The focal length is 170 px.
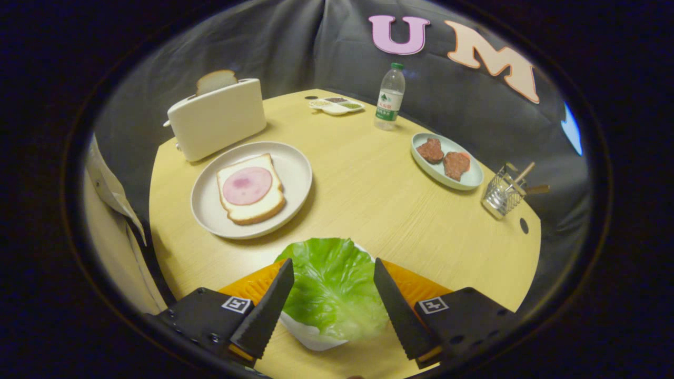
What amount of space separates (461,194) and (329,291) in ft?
1.083

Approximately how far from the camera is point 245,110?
29.4 centimetres

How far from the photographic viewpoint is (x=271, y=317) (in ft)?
0.233

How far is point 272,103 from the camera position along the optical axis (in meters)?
0.542

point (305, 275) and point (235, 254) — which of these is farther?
point (235, 254)

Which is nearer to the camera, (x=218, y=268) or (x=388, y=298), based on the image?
(x=388, y=298)

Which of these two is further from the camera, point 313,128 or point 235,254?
point 313,128

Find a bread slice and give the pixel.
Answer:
[216, 81]

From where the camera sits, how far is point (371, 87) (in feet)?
1.986

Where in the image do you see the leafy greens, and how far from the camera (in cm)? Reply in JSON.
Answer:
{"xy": [331, 286], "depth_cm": 14.6}

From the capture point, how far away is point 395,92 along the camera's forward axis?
0.338m

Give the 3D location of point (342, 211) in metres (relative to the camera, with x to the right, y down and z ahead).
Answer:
(0.001, 0.026, 0.263)

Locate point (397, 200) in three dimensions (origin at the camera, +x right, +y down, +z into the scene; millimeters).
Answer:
(96, 8, 285)

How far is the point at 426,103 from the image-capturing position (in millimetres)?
489

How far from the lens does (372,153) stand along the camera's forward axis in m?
0.364

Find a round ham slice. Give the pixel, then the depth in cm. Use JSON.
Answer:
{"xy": [247, 185], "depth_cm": 23.6}

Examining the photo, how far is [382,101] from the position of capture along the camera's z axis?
0.373 meters

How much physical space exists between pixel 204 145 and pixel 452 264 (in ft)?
1.755

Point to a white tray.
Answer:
[310, 336]

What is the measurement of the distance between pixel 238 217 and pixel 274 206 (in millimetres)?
55

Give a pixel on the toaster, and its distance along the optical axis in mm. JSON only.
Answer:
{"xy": [217, 119], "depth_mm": 255}

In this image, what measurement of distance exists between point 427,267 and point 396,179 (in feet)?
0.622
